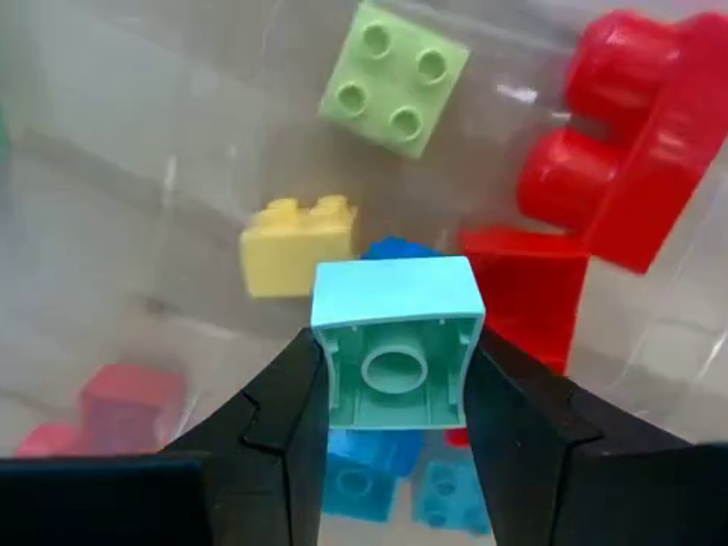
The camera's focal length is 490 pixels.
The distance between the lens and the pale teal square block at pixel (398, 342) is 0.095 m.
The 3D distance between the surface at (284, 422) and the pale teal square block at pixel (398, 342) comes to 0.034 m.
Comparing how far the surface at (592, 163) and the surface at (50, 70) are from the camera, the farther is the surface at (50, 70).
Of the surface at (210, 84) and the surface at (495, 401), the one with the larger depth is the surface at (210, 84).
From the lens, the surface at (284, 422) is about 0.066 m away.
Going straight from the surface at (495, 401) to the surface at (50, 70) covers 0.173 m.
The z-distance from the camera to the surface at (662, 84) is 0.122 m.
